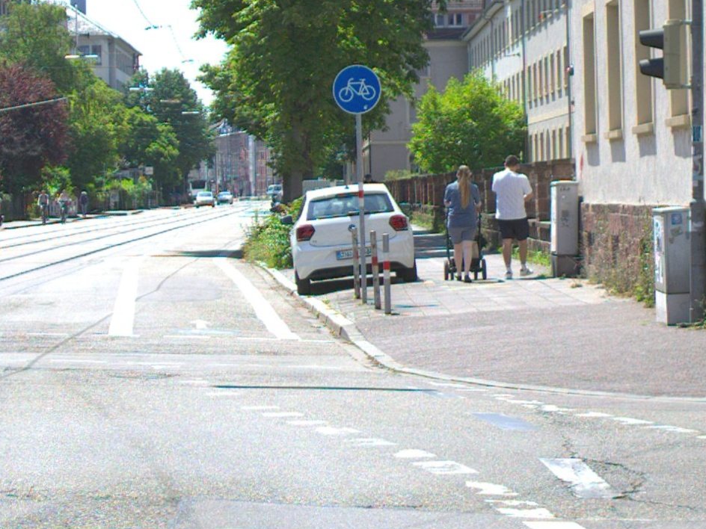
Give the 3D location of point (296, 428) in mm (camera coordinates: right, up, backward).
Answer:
(-356, -1024, -16129)

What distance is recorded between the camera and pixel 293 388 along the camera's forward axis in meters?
19.6

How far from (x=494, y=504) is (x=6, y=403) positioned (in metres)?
6.57

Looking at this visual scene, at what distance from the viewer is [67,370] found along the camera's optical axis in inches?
839

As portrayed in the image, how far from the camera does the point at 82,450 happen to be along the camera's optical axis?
14428 millimetres

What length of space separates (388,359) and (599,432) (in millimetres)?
8042

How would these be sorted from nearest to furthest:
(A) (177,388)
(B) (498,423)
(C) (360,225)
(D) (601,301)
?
(B) (498,423) → (A) (177,388) → (D) (601,301) → (C) (360,225)

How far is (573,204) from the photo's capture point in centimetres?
4131

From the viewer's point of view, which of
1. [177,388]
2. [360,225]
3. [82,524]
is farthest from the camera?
[360,225]

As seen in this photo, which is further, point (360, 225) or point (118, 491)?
point (360, 225)

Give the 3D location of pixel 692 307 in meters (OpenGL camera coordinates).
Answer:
(3.15, -0.39, -23.88)

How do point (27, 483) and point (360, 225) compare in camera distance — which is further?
point (360, 225)

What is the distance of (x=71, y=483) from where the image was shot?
1301 cm

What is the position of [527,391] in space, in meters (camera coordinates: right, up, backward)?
(1.35, -0.98, -19.85)

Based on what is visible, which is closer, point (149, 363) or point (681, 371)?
point (681, 371)

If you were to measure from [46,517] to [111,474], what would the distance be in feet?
4.95

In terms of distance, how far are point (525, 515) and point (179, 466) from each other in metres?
2.38

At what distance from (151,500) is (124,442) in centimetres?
293

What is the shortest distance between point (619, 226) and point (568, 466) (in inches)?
735

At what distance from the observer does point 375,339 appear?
86.9 ft

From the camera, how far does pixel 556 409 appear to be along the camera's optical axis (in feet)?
59.3

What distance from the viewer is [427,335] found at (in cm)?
2625

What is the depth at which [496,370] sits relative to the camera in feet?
71.6
